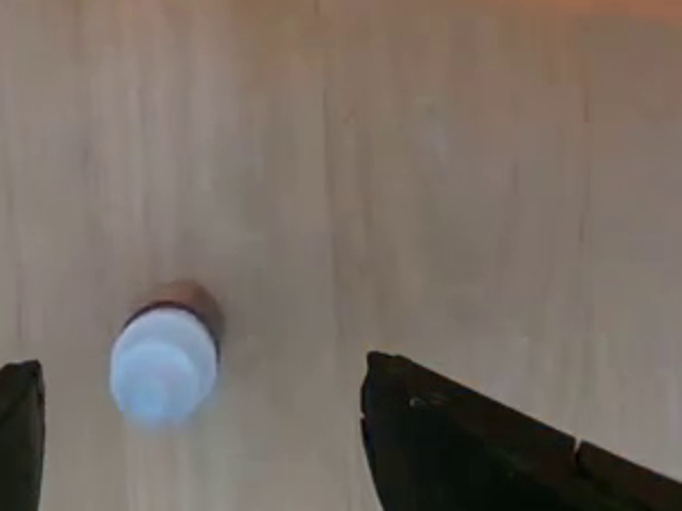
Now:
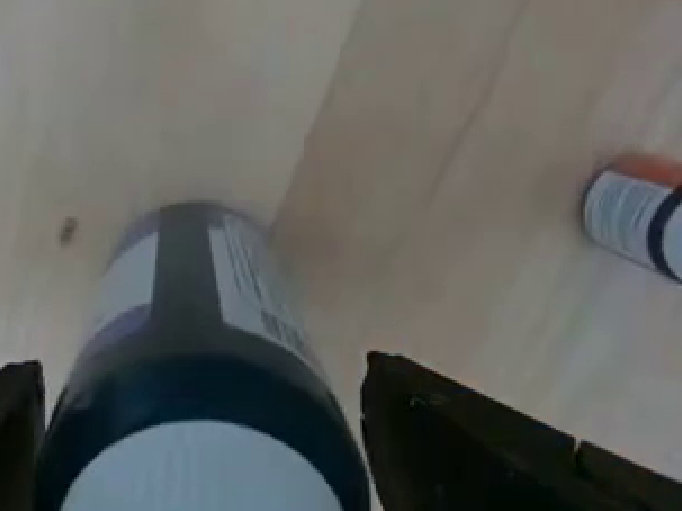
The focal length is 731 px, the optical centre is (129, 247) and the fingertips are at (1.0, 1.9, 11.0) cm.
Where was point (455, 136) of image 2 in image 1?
[16, 329]
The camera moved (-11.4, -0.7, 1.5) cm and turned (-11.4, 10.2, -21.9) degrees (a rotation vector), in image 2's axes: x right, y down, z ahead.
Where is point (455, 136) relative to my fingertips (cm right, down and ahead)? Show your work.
In image 1: (16, 329)
Lens distortion: small
Without the rotation = (16, 329) rotated by (11.4, -10.2, 21.9) degrees = (-116, 110)
Parallax in x = -116 - 455 = -571 px
Pixels from centre = -116 - 129 = -245 px
Depth = (focal length * move right - pixels from centre * move ahead) / parallax = (731 * (-11.4) - (-245) * 1.5) / (-571) = (-8333.4 - (-367.5)) / (-571) = -7965.9 / (-571) = 14.0 cm
Right of the camera = (x - centre x) * depth / focal length = (455 - 129) * 14.0 / 731 = 6.2 cm
Down from the camera = (y - centre y) * depth / focal length = (136 - 247) * 14.0 / 731 = -2.1 cm
Offset = (right, down, depth) - fingertips = (6.2, -2.1, 14.0) - (1.0, 1.9, 11.0) = (5.2, -4.0, 3.0) cm
Between the fingers? no
